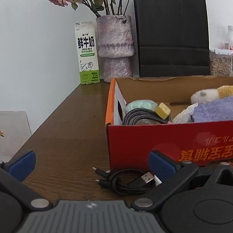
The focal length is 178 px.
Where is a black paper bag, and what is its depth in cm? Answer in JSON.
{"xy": [172, 32], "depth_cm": 51.4}
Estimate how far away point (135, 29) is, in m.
0.602
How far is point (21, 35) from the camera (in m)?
0.736
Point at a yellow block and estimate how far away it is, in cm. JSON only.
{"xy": [163, 110], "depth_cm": 25.4}
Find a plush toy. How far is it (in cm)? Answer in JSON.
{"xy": [217, 92], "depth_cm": 30.8}
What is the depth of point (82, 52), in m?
0.616
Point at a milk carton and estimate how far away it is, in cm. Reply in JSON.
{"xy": [86, 53], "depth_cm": 61.8}
